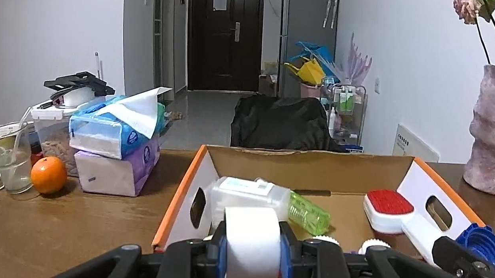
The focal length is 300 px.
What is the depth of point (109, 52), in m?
2.364
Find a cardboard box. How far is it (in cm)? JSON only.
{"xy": [193, 186], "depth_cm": 33.3}
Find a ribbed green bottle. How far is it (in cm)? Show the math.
Location: (306, 212)
Opposite edges: (299, 227), (314, 204)
Span in the image = √((314 − 299)² + (227 − 204)²) = 27 px
Actual span ≈ 3.3 cm
Distance from the camera = focal length × actual span ÷ span in the image = 300 × 3.3 ÷ 27 = 36.7 cm
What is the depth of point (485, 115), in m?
0.425
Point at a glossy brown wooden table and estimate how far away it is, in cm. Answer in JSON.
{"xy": [38, 232], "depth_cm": 30.8}
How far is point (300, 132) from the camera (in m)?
1.529
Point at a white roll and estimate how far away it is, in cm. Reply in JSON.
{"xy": [251, 248], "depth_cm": 12.5}
